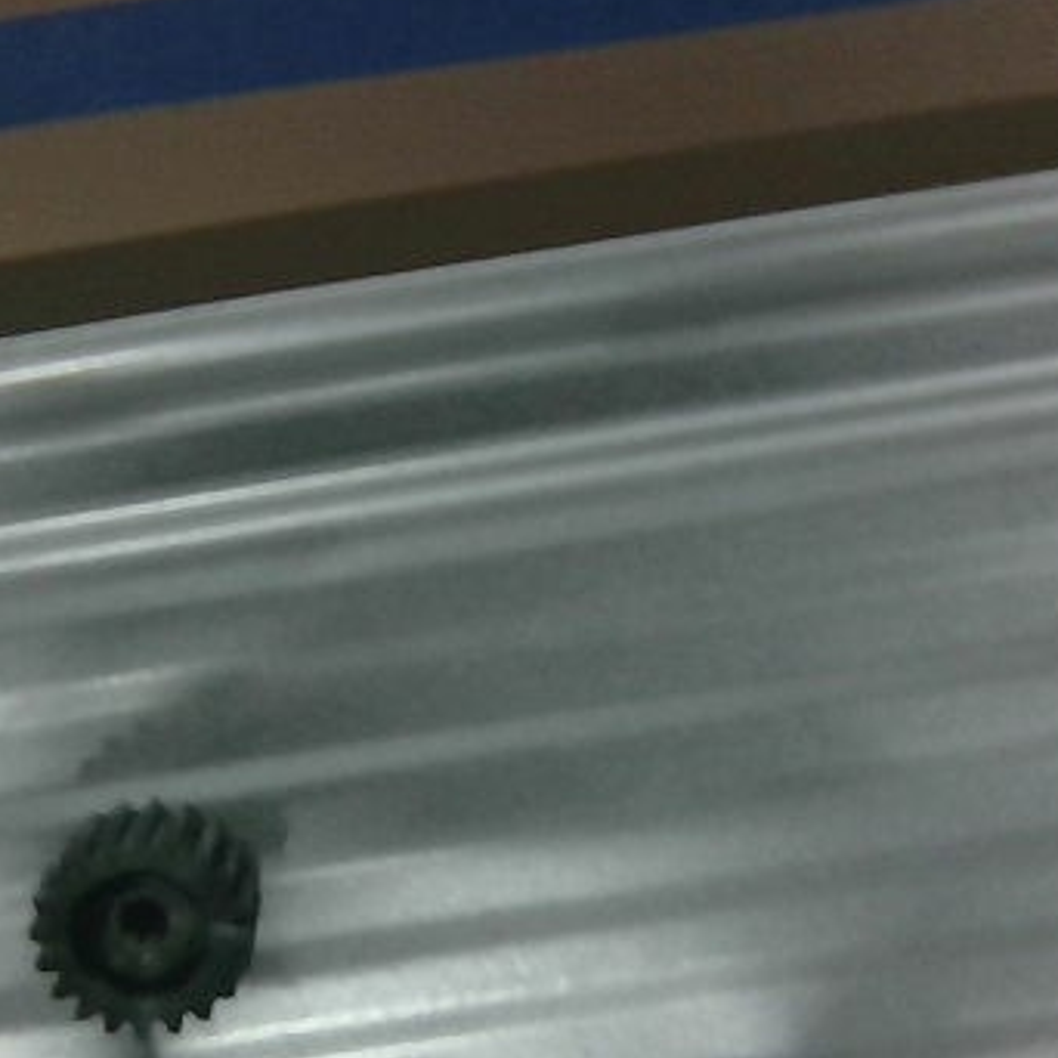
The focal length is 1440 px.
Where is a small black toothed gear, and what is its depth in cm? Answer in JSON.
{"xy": [146, 911], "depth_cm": 13.8}
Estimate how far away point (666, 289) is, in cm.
13.5
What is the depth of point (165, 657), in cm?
14.3
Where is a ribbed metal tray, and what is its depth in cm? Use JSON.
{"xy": [765, 654], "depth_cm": 14.4}
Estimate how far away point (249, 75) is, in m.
0.137
